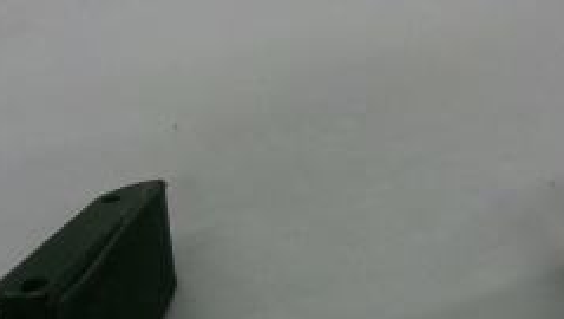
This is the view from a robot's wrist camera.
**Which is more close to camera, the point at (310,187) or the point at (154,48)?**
point at (310,187)

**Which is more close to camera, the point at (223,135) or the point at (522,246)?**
point at (522,246)

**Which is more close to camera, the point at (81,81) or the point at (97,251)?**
point at (97,251)

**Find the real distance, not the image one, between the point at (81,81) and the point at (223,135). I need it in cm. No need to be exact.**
5

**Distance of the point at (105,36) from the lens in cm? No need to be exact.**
17

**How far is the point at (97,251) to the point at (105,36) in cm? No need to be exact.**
11

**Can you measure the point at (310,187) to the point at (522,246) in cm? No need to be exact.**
6

